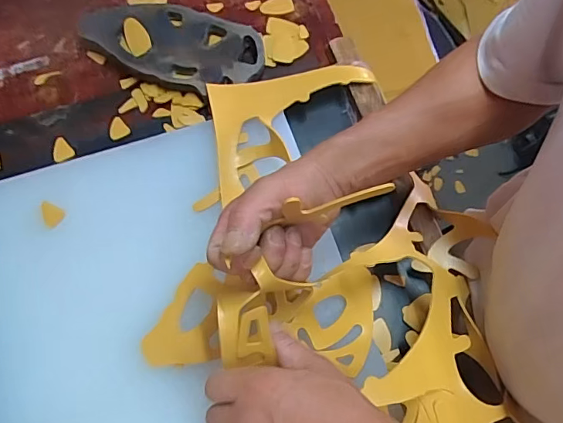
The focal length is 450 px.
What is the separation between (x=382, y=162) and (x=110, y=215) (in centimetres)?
31.9

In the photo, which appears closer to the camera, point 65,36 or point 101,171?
point 101,171

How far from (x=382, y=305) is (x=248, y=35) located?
1.250ft

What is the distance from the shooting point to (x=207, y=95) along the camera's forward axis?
579mm

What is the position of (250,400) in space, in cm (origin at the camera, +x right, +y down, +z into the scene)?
(-2.1, 13.2, 30.1)

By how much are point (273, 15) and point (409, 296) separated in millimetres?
421

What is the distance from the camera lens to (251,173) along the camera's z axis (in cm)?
53.8

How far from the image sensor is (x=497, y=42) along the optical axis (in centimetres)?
34.4

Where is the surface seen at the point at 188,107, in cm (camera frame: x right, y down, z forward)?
(-11.4, -12.6, 60.1)

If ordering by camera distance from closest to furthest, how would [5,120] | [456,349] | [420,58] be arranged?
1. [456,349]
2. [5,120]
3. [420,58]

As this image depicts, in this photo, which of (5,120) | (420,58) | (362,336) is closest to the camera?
(362,336)

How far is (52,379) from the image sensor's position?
0.539 m

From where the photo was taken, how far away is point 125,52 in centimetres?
61.2

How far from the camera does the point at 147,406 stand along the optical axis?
574 mm

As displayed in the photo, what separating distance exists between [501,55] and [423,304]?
10.74 inches

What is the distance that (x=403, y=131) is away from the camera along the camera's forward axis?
1.259 feet

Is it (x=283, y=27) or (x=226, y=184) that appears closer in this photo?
(x=226, y=184)

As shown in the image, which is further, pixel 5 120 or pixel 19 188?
pixel 5 120

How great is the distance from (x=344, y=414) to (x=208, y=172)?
0.326 m

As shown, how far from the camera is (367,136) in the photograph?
0.386 m

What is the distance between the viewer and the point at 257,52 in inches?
24.08

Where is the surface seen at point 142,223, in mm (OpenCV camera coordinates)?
(-158, 18, 539)

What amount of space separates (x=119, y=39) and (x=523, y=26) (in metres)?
0.489
